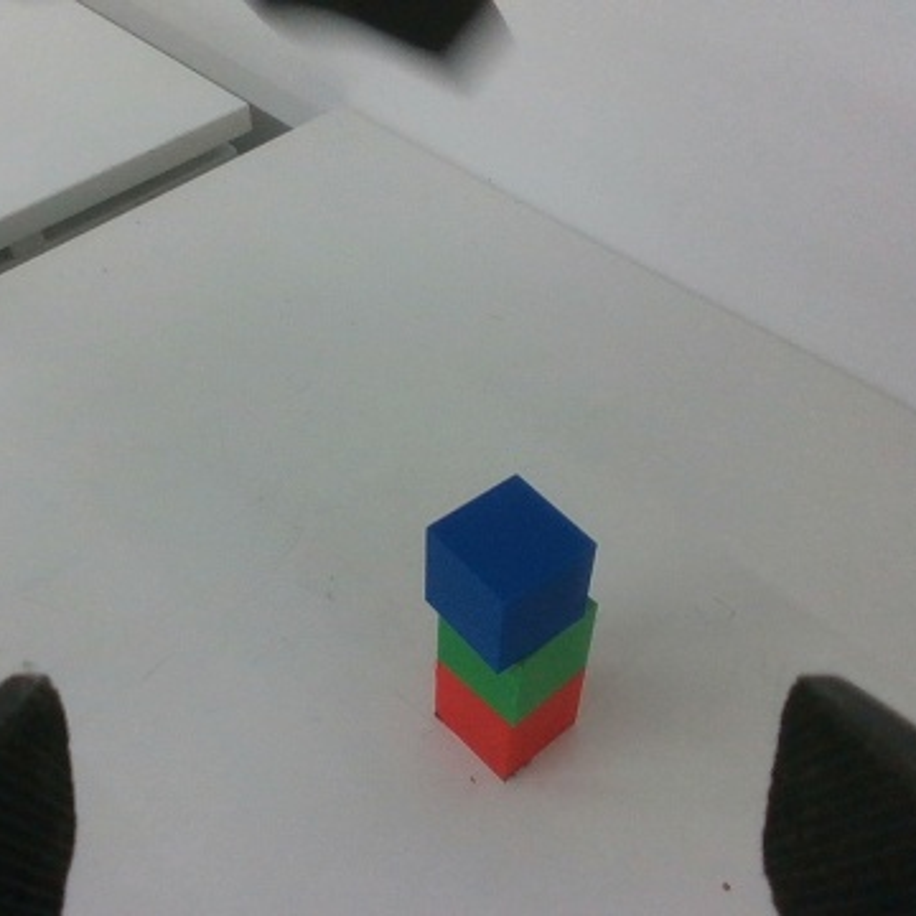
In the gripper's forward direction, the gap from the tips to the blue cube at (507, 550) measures 31.8 cm.
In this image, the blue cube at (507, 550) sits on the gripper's right.
